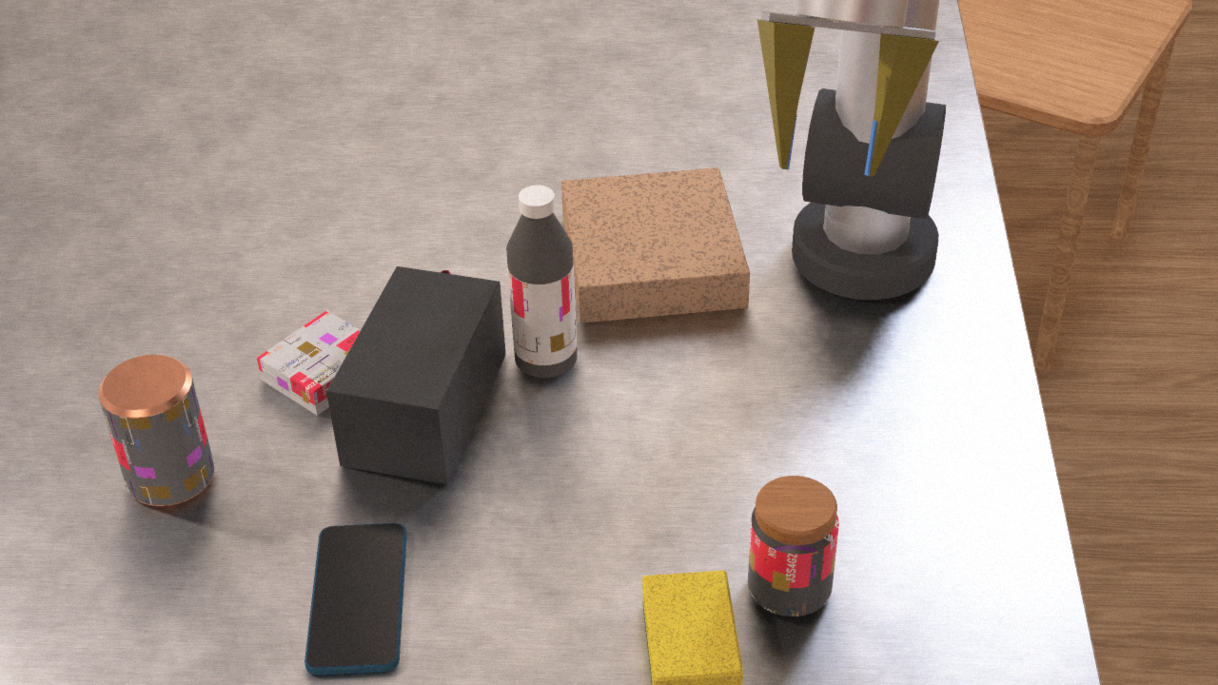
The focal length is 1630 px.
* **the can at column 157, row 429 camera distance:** 1.29 m
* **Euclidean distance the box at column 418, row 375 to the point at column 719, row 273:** 0.32 m
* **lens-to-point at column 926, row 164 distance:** 1.45 m
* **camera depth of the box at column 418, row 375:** 1.34 m
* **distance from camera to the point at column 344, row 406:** 1.33 m
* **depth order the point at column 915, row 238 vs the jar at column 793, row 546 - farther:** The point at column 915, row 238
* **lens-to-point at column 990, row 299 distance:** 1.54 m
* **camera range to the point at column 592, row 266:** 1.51 m
